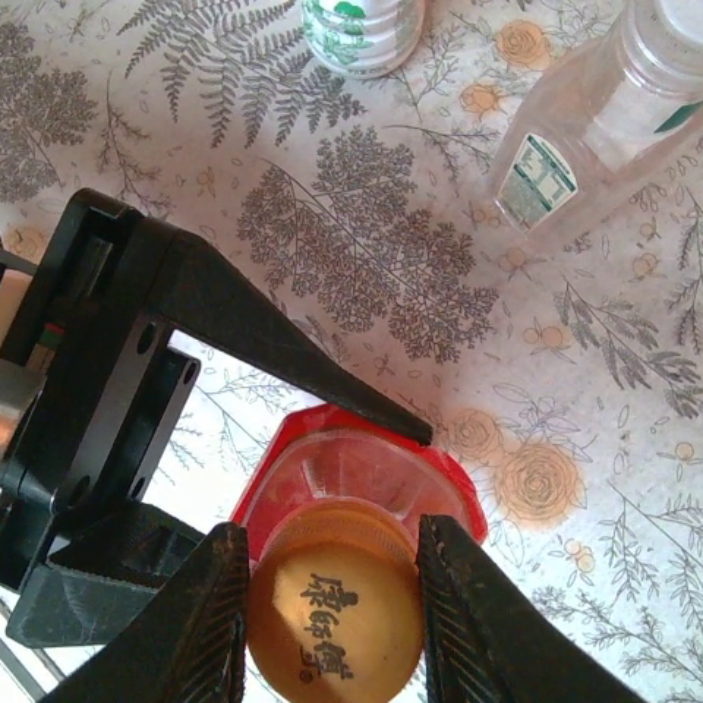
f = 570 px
Prompt: If only the gripper can move, must it move right to line up with the labelled bottle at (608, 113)?
Response: Yes.

Prompt: Would the fingertips undershoot the labelled bottle if the gripper advanced 4.1 inches?
Response: Yes.

